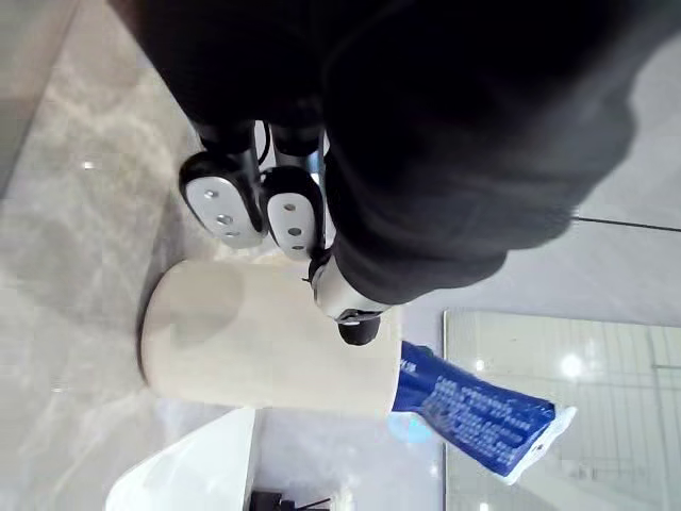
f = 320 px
### How far apart are point column 405, row 273 and point column 569, row 213 in real space, point to point in centimeters?
approximately 4 cm

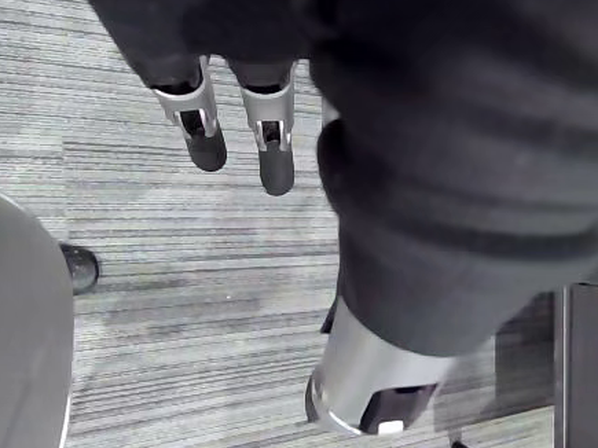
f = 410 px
### How far apart are point column 223, row 18 and point column 41, row 55 in real space, point to point in centimeters?
approximately 57 cm

